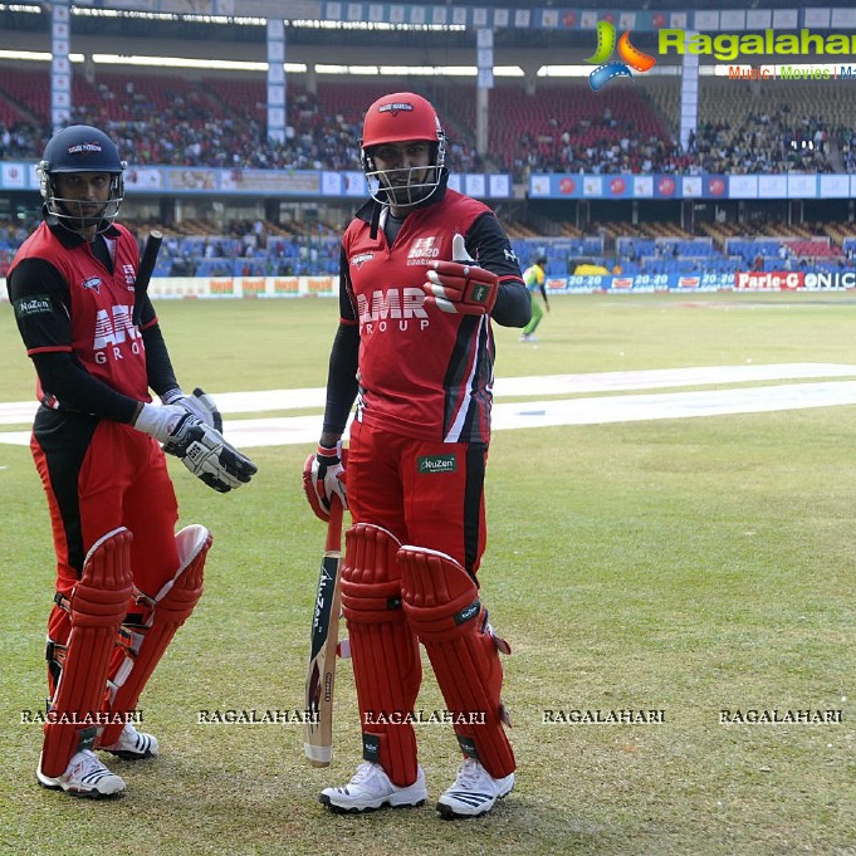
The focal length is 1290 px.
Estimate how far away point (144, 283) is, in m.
4.691
